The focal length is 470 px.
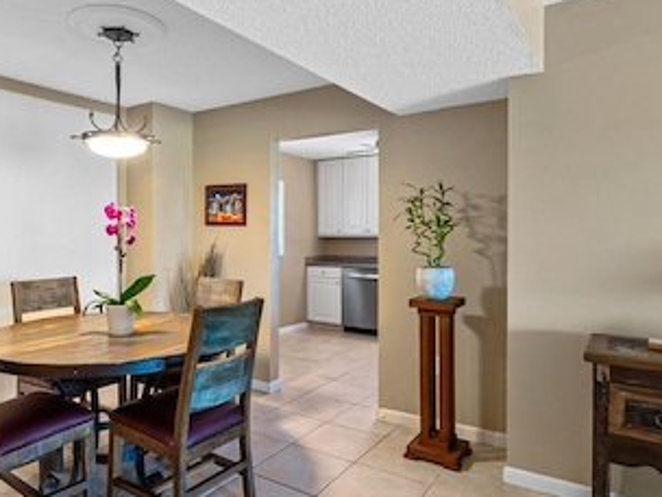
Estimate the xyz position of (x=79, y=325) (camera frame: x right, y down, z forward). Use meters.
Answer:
(-1.46, 0.44, 2.50)

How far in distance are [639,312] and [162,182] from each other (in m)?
3.41

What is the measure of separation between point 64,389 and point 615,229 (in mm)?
2919

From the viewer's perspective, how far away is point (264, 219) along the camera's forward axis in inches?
155

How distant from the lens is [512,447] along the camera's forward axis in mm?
2616

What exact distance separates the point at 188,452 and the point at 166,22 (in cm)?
215

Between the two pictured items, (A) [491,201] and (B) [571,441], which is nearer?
(B) [571,441]

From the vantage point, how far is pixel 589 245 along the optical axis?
8.00 ft

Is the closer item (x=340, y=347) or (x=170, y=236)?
(x=170, y=236)

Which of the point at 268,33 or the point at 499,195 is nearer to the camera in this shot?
the point at 268,33

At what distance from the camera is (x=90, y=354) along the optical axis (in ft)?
6.25

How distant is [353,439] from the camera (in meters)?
3.06

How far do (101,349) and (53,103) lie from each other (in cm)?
249

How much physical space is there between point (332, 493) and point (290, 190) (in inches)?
175

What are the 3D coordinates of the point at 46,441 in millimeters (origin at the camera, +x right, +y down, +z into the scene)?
(-1205, 806, 1811)

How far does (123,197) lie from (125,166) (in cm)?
28

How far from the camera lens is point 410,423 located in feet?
10.9

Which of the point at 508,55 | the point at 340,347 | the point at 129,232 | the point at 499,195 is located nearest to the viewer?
the point at 508,55

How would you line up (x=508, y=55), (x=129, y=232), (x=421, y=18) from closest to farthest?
(x=421, y=18), (x=508, y=55), (x=129, y=232)

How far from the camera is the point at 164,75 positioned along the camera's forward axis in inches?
127

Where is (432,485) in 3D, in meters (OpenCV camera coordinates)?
(0.48, 1.22, 2.55)

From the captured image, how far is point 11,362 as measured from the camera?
171 centimetres

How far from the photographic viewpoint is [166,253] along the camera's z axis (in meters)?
4.00
